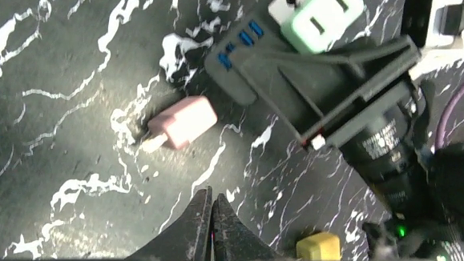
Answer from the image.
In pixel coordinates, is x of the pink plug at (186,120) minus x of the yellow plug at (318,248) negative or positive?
negative

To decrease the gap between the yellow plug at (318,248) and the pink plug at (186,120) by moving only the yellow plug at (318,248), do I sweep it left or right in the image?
left

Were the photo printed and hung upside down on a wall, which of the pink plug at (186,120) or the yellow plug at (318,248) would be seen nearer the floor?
the pink plug

